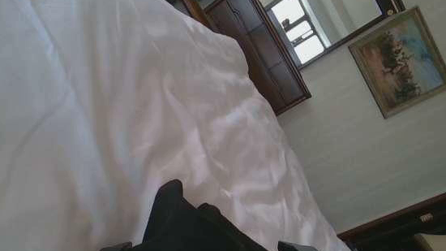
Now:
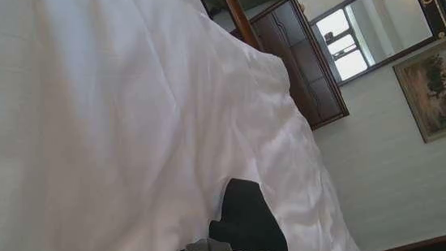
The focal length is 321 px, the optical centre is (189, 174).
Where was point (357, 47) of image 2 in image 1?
[313, 32]
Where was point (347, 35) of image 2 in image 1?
[303, 21]
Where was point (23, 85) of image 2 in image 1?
out of view
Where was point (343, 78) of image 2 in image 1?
[302, 62]
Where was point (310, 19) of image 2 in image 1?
[265, 5]
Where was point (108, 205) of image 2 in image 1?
out of view
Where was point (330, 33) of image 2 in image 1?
[286, 20]
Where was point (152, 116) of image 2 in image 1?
[7, 55]
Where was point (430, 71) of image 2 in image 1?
[383, 49]
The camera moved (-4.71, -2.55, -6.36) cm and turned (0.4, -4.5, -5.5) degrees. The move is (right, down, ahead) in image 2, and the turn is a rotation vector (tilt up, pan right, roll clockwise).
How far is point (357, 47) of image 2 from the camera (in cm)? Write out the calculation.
Match in image 1: (313, 32)
Lens distortion: small
Corrected for the turn = (313, 32) rotated by (-0.4, 4.5, 5.5) degrees = (356, 44)
Parallax in y = 44 − 47 = -3 px, too small to triangulate
Depth ≈ 293.9 cm
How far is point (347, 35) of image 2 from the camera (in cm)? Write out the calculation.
Match in image 1: (303, 21)
Lens distortion: small
Corrected for the turn = (303, 21) rotated by (-0.4, 4.5, 5.5) degrees = (347, 32)
Parallax in y = 32 − 35 = -3 px, too small to triangulate
Depth ≈ 293.6 cm
